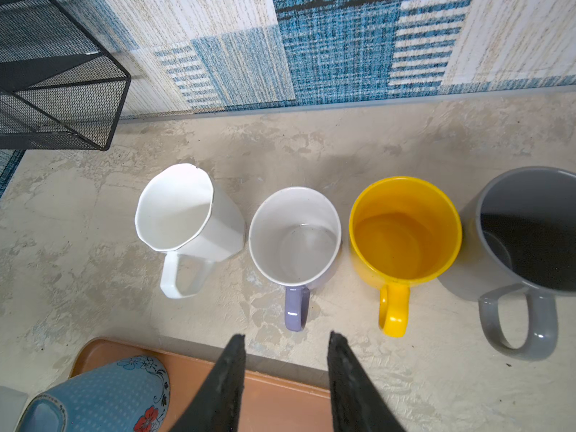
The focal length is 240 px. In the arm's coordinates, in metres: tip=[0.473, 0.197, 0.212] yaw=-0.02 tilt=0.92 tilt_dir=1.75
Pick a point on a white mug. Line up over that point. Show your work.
White mug: at (171, 210)
Spot straight below the gripper: (328, 337)
Error right in the image ≈ -0.152 m
Error up in the image ≈ 0.119 m
Image right, in the arm's axes = (cos(yaw), sin(yaw)) = (cos(-0.02), sin(-0.02)) = (1.000, -0.020)
Image up, in the arm's axes = (-sin(yaw), cos(yaw)) = (0.020, 1.000)
Move = error right * image right + error up * image up = -0.152 * (1.000, -0.020) + 0.119 * (0.020, 1.000) = (-0.150, 0.122) m
Goal = tip + move = (0.473, 0.197) + (-0.150, 0.122) = (0.323, 0.319) m
Length of the move = sqrt((-0.150)^2 + 0.122^2) = 0.193 m
Already lined up (within 0.02 m)? 0.193 >= 0.02, so no
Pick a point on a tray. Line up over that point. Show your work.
Tray: at (282, 404)
Spot straight below the gripper: (328, 337)
Error right in the image ≈ -0.051 m
Error up in the image ≈ -0.058 m
Image right, in the arm's axes = (cos(yaw), sin(yaw)) = (cos(-0.02), sin(-0.02)) = (1.000, -0.020)
Image up, in the arm's axes = (-sin(yaw), cos(yaw)) = (0.020, 1.000)
Move = error right * image right + error up * image up = -0.051 * (1.000, -0.020) + (-0.058) * (0.020, 1.000) = (-0.052, -0.057) m
Goal = tip + move = (0.473, 0.197) + (-0.052, -0.057) = (0.421, 0.140) m
Length of the move = sqrt((-0.052)^2 + (-0.057)^2) = 0.077 m
Already lined up (within 0.02 m)? 0.077 >= 0.02, so no
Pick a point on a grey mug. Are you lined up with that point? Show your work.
Grey mug: at (549, 232)
Spot straight below the gripper: (328, 337)
Error right in the image ≈ 0.187 m
Error up in the image ≈ 0.072 m
Image right, in the arm's axes = (cos(yaw), sin(yaw)) = (cos(-0.02), sin(-0.02)) = (1.000, -0.020)
Image up, in the arm's axes = (-sin(yaw), cos(yaw)) = (0.020, 1.000)
Move = error right * image right + error up * image up = 0.187 * (1.000, -0.020) + 0.072 * (0.020, 1.000) = (0.188, 0.068) m
Goal = tip + move = (0.473, 0.197) + (0.188, 0.068) = (0.661, 0.265) m
Length of the move = sqrt(0.188^2 + 0.068^2) = 0.200 m
Lined up (within 0.02 m)? 0.200 >= 0.02, so no
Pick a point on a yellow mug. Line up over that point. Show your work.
Yellow mug: at (405, 225)
Spot straight below the gripper: (328, 337)
Error right in the image ≈ 0.093 m
Error up in the image ≈ 0.104 m
Image right, in the arm's axes = (cos(yaw), sin(yaw)) = (cos(-0.02), sin(-0.02)) = (1.000, -0.020)
Image up, in the arm's axes = (-sin(yaw), cos(yaw)) = (0.020, 1.000)
Move = error right * image right + error up * image up = 0.093 * (1.000, -0.020) + 0.104 * (0.020, 1.000) = (0.095, 0.102) m
Goal = tip + move = (0.473, 0.197) + (0.095, 0.102) = (0.568, 0.299) m
Length of the move = sqrt(0.095^2 + 0.102^2) = 0.139 m
Already lined up (within 0.02 m)? 0.139 >= 0.02, so no
